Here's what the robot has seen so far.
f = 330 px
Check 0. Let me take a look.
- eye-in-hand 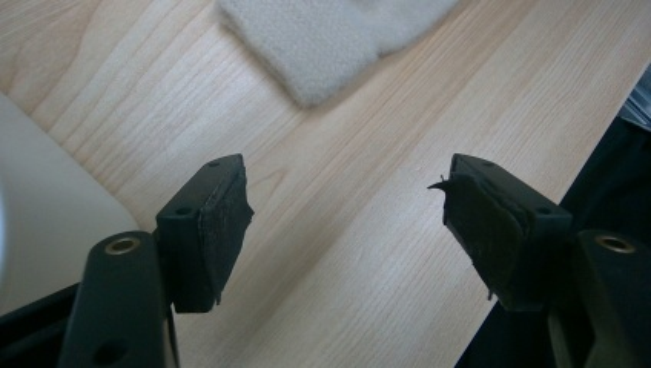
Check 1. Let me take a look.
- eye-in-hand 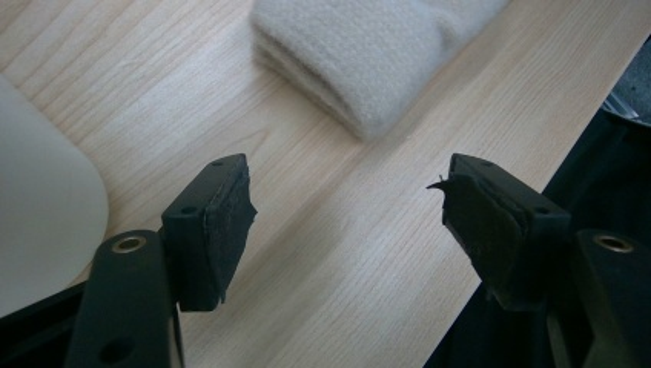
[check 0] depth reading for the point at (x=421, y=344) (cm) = 16
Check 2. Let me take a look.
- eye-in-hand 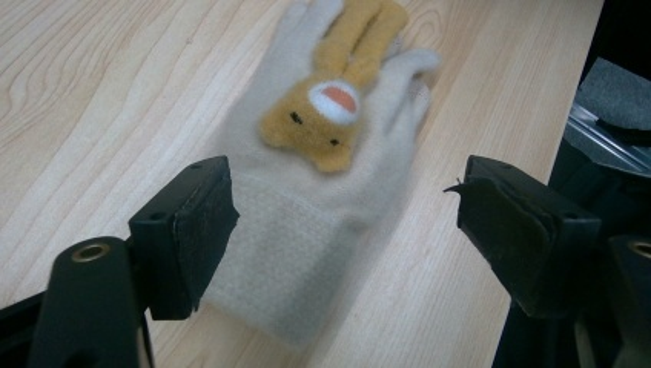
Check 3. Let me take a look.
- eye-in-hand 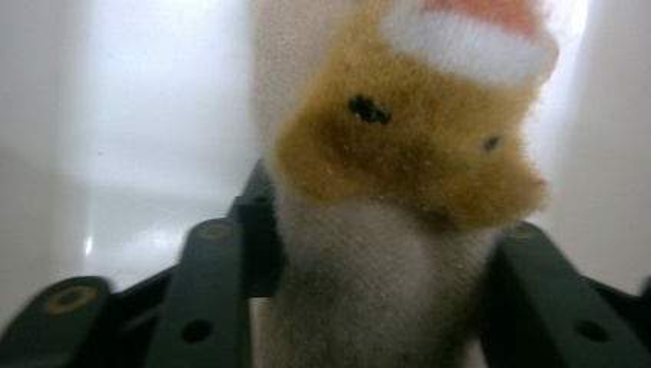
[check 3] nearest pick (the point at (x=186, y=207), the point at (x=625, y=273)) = point at (x=186, y=207)
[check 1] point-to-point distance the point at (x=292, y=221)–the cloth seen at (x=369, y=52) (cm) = 8
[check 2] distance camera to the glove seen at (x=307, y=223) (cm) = 14
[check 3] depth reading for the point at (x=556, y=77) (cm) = 14
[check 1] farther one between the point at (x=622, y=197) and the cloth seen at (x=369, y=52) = point at (x=622, y=197)
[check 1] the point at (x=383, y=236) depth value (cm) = 15
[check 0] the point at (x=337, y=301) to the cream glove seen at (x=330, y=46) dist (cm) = 13
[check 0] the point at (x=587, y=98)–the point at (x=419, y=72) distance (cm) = 11
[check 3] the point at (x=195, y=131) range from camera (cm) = 11
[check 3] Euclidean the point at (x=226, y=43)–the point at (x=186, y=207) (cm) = 6
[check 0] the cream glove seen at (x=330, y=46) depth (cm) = 17
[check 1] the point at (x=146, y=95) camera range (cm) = 14
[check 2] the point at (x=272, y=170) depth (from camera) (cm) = 14
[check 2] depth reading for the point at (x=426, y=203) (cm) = 19
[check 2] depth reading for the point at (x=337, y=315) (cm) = 16
